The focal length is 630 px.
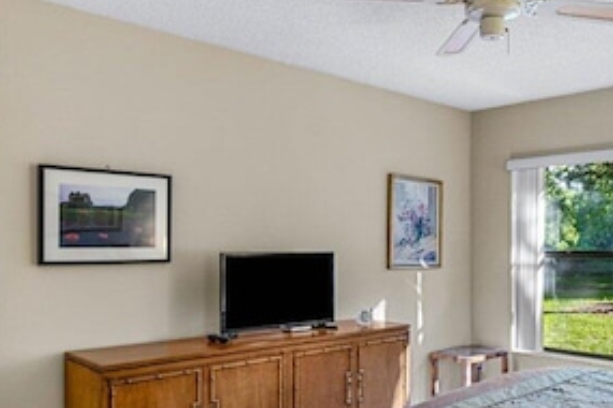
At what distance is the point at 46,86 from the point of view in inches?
131

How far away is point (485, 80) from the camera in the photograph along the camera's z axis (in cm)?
424

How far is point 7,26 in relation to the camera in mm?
3252

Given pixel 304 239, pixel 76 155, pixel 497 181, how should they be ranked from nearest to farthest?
pixel 76 155, pixel 304 239, pixel 497 181

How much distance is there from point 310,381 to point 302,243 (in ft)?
3.14

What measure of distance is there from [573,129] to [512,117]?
56 cm

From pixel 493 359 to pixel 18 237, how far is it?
11.2ft

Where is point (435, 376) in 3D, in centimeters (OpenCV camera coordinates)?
(101, 135, 472)

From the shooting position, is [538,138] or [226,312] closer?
[226,312]

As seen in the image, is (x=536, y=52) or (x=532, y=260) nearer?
(x=536, y=52)

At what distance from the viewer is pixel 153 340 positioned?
11.7 feet

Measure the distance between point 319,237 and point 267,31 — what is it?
136 centimetres

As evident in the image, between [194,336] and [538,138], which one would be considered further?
[538,138]

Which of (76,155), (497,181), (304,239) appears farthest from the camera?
(497,181)

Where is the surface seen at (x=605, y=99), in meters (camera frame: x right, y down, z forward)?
(2.13, -0.75, 4.28)

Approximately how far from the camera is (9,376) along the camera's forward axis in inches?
124

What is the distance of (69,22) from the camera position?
3.41 meters

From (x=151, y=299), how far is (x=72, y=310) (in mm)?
394

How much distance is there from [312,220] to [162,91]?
1.20 m

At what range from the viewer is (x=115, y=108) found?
11.5 ft

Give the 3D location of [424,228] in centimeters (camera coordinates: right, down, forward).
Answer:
(93, 20, 481)

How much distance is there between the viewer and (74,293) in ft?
11.0

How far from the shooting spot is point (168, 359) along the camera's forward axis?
305 cm
